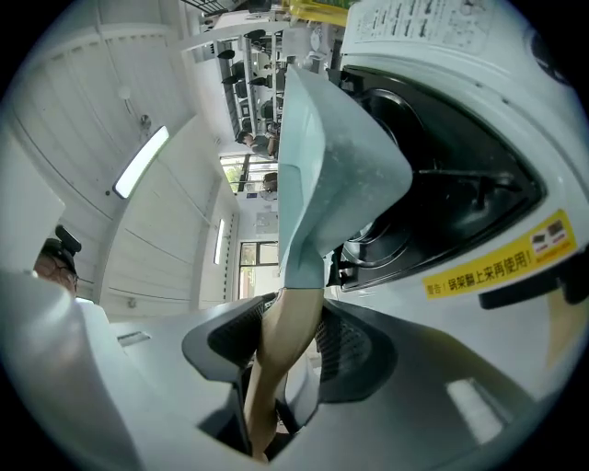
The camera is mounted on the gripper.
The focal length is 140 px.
[request] From the camera's point of view, is the point at (251, 216) or the point at (198, 130) farther away? Return JSON.
[reply] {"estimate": "point at (251, 216)"}
[request] From the camera's point of view, is the point at (252, 112) or the point at (264, 254) farther away? Return JSON.
[reply] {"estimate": "point at (264, 254)"}
[request] From the camera's point of view, is the point at (206, 220) or the point at (184, 144) farther away? Return JSON.
[reply] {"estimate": "point at (206, 220)"}
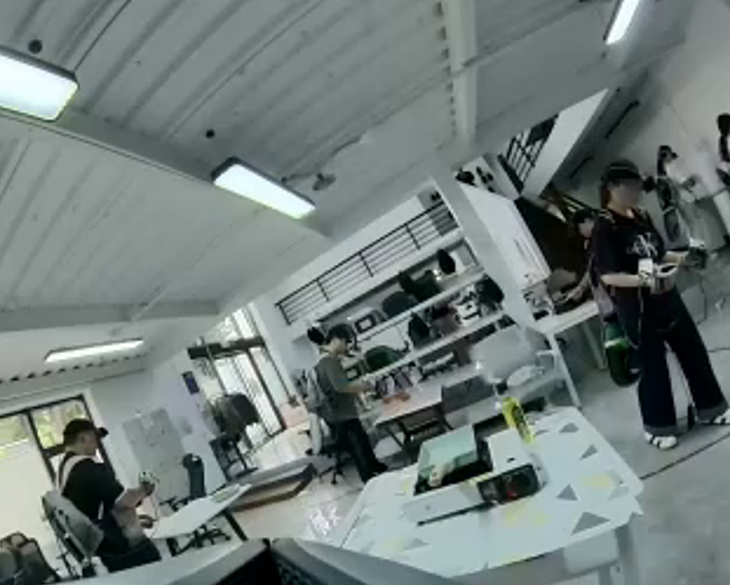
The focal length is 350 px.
[request] From the camera's point of view, is the stove located at (475, 471) or the point at (104, 224) farther away? Return JSON.
[reply] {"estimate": "point at (104, 224)"}
[request] From the camera's point of view, is the point at (191, 365) or the point at (29, 111) farther away? Return JSON.
[reply] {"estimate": "point at (191, 365)"}
[request] From the camera's point of view, is the point at (191, 464) or the point at (59, 266) farther away? Return JSON.
[reply] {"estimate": "point at (191, 464)"}
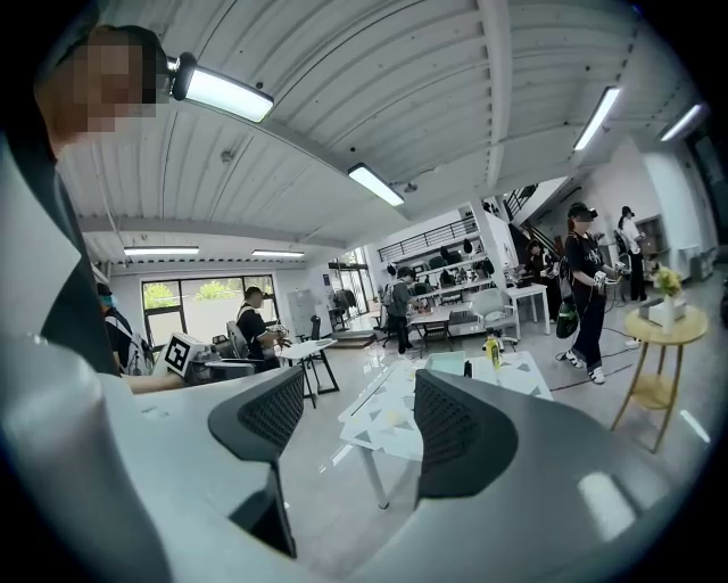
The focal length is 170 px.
[request] From the camera's point of view, is the tabletop located at (396, 419) or the point at (333, 279) farther away? Return JSON.
[reply] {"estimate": "point at (333, 279)"}
[request] From the camera's point of view, is the bottle located at (494, 351) or the point at (246, 223) farther away? Return JSON.
[reply] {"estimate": "point at (246, 223)"}
[request] From the camera's point of view, is the point at (482, 362) or the point at (254, 310) farther away? Return JSON.
[reply] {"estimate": "point at (254, 310)"}
